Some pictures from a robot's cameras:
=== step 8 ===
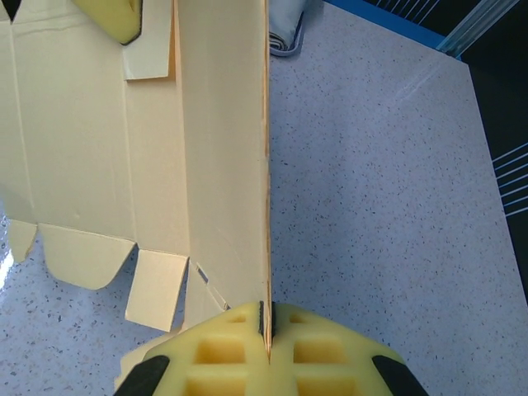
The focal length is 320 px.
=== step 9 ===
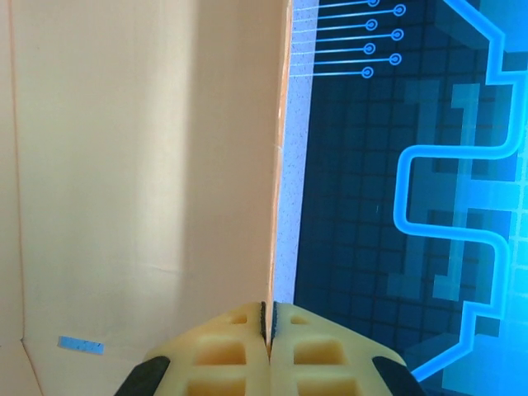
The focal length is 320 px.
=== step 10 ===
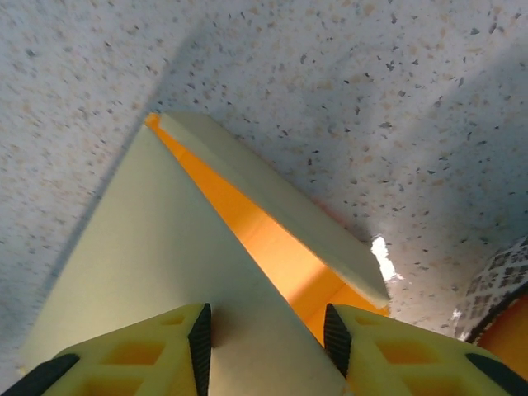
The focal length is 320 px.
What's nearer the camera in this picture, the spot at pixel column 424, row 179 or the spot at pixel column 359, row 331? Closer: the spot at pixel column 359, row 331
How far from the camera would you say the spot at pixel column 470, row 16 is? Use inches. Maybe 4.6 in.
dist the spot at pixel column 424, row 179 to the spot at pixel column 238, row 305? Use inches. About 3.8 in apart.
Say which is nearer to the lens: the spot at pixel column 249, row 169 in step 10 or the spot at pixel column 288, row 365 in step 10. The spot at pixel column 288, row 365 in step 10 is closer.
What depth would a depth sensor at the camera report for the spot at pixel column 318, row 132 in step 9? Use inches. Somewhere near 20.6 in.
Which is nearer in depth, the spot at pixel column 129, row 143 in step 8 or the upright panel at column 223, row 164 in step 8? the upright panel at column 223, row 164 in step 8
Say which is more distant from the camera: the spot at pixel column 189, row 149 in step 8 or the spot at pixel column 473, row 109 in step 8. That would be the spot at pixel column 473, row 109 in step 8.
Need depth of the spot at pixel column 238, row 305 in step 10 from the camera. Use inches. Roughly 3.5 in from the viewpoint.
